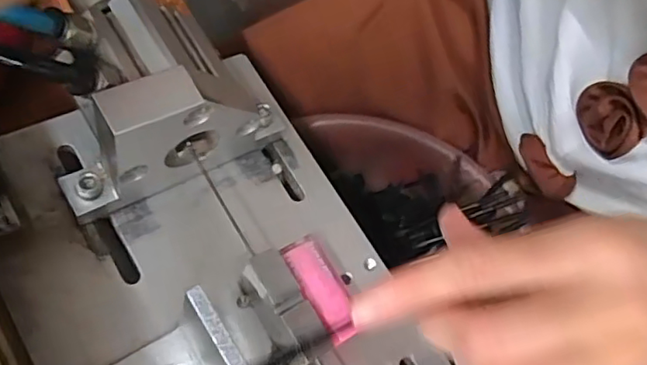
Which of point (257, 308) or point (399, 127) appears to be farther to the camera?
point (399, 127)

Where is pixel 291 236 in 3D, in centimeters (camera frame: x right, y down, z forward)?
(-1.6, 2.7, 28.6)

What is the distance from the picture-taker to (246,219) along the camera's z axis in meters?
0.28

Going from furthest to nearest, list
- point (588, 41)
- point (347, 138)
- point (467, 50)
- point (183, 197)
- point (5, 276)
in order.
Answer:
point (347, 138) > point (467, 50) > point (588, 41) > point (183, 197) > point (5, 276)

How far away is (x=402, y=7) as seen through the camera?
1.563 feet

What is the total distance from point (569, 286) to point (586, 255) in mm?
11

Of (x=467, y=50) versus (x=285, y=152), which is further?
(x=467, y=50)

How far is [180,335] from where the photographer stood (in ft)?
0.81

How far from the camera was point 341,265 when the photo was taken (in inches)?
11.37

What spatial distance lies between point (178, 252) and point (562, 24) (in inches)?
10.80

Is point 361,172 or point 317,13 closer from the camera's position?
point 317,13

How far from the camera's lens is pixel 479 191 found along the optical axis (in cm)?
49.5

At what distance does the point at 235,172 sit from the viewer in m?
0.29

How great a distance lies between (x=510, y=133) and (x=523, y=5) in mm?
93

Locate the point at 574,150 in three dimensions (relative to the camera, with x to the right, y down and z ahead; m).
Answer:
(0.165, -0.021, 0.382)

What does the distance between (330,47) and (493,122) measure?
152 millimetres

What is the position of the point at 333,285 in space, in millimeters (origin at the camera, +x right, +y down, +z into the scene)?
(5, 46, 258)

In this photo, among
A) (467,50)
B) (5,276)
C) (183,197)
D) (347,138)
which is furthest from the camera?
(347,138)

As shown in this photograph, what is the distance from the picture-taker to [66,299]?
0.812 feet

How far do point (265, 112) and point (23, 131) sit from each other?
115mm

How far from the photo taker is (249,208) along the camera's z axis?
0.946 feet

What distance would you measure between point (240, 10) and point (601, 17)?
0.47 m

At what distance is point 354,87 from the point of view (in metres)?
0.51
